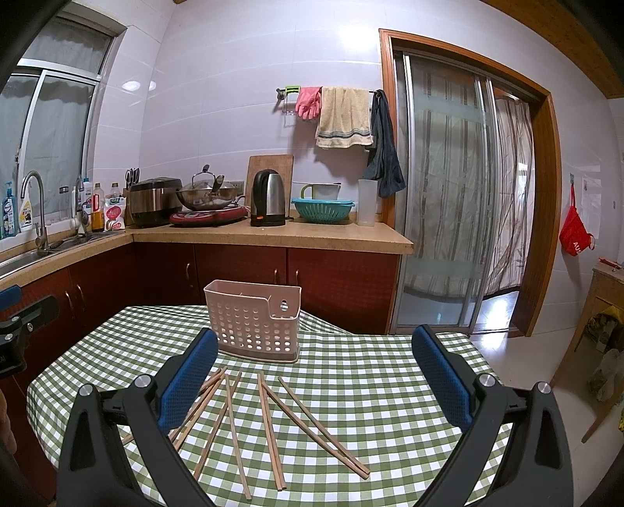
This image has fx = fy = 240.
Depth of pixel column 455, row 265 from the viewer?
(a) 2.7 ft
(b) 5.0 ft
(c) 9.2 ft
b
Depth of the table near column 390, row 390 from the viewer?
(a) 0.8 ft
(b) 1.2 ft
b
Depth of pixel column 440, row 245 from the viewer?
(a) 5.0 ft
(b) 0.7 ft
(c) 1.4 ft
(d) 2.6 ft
a
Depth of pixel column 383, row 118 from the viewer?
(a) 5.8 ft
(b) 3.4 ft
b
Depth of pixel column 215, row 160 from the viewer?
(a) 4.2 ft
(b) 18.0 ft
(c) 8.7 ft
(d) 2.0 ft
a
